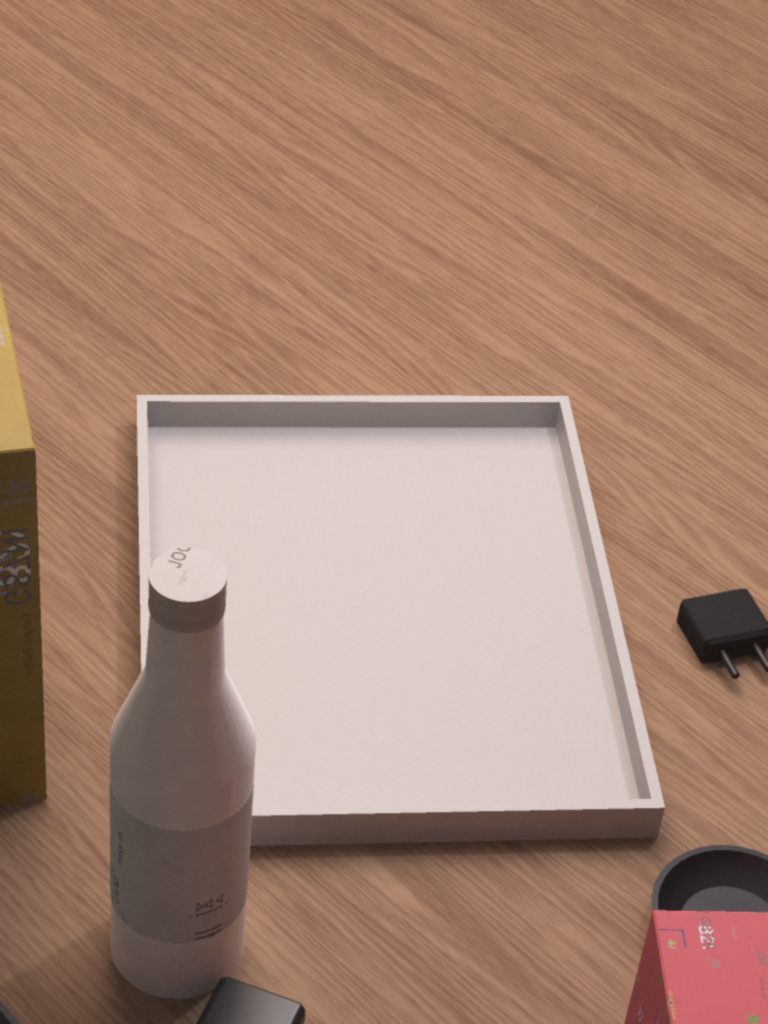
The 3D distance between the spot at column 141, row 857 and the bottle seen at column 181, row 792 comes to 4.9 cm.
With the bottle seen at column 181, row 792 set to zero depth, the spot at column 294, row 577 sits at 29.2 cm.
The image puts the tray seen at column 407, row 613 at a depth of 118.9 cm.
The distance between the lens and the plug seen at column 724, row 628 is 117.7 cm.
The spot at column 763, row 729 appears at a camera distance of 115.2 cm.
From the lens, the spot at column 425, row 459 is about 128.2 cm away.
